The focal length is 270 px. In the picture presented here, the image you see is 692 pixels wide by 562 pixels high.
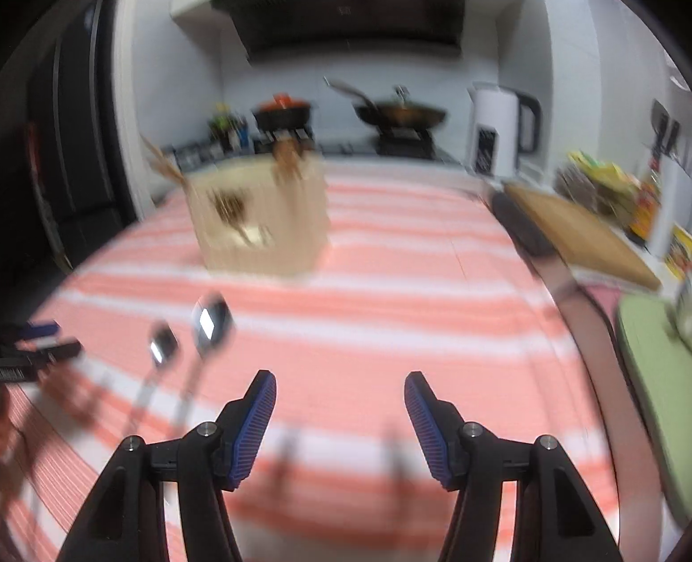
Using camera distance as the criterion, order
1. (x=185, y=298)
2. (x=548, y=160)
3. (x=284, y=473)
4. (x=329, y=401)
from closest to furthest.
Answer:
(x=284, y=473)
(x=329, y=401)
(x=185, y=298)
(x=548, y=160)

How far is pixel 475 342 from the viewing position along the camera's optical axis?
23.4cm

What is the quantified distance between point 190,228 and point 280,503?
20.18 inches

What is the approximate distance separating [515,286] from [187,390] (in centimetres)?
37.2

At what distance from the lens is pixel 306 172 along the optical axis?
275 millimetres

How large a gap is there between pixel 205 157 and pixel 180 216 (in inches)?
20.34

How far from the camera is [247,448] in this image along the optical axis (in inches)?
2.80

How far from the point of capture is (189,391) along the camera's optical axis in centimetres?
19.2

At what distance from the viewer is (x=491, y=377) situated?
0.200m

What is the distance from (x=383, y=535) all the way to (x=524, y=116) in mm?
794

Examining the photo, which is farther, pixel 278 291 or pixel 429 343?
pixel 278 291

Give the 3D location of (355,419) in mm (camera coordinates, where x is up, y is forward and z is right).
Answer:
(-100, 180, 7)

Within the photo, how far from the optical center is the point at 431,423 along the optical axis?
0.257 ft

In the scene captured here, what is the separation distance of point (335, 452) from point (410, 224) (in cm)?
37.5

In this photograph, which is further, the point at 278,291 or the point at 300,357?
the point at 278,291

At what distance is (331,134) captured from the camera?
1127mm

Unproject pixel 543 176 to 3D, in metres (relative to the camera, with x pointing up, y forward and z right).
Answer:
(0.318, 0.605, 0.574)

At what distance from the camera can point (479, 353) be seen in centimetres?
22.3

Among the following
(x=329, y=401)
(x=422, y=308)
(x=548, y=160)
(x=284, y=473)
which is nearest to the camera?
(x=284, y=473)

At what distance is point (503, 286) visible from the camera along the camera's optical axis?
0.961 feet

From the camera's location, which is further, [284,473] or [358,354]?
[358,354]

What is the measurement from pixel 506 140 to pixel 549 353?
1.789ft

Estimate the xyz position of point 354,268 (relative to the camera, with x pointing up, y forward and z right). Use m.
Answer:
(0.015, 0.338, 0.011)
